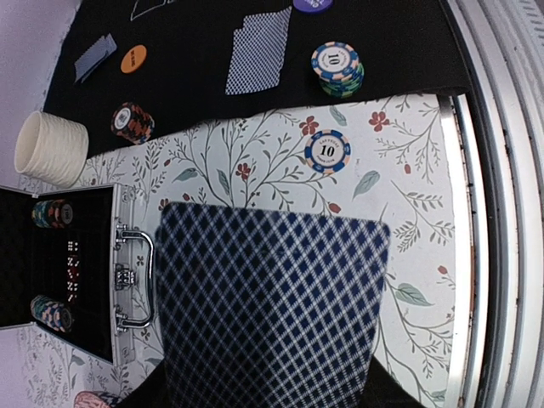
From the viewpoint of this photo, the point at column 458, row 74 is 203 mm away.
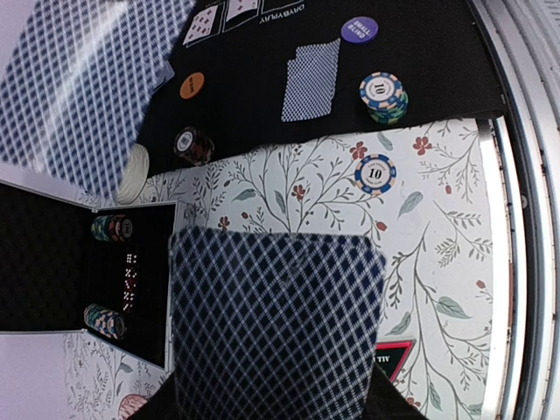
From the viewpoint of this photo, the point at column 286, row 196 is 308 mm away.
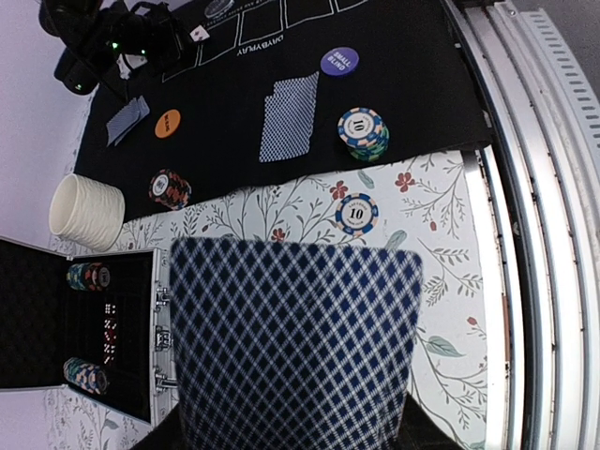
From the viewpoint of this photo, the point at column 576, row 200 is 209 mm away.
